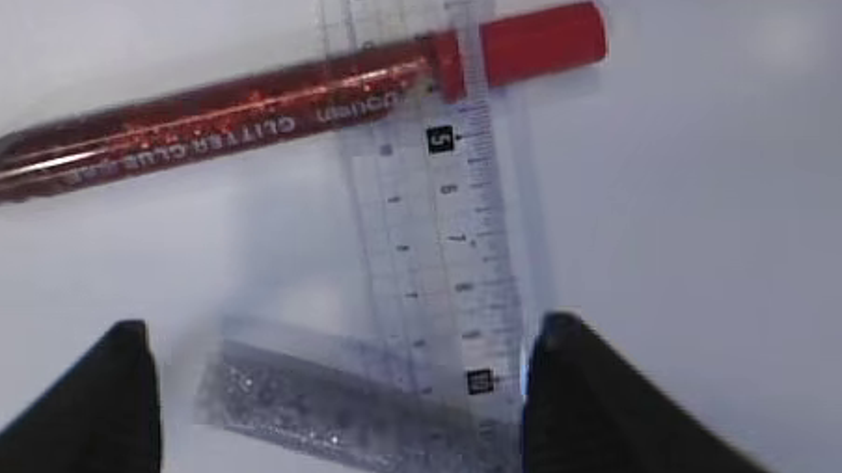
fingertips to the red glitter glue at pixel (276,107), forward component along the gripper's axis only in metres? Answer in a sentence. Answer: Ignoring sideways offset, the red glitter glue at pixel (276,107) is ahead of the fingertips along the approach axis by 0.067 metres.
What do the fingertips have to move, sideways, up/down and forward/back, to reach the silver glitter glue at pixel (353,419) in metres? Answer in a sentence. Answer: Getting the fingertips onto the silver glitter glue at pixel (353,419) requires moving 0.004 metres to the right, 0.058 metres down and 0.051 metres forward.
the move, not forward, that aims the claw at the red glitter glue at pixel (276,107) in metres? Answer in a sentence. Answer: For the TCP to aim directly at the red glitter glue at pixel (276,107), the required in-plane correction is 0.011 metres to the left and 0.007 metres up.
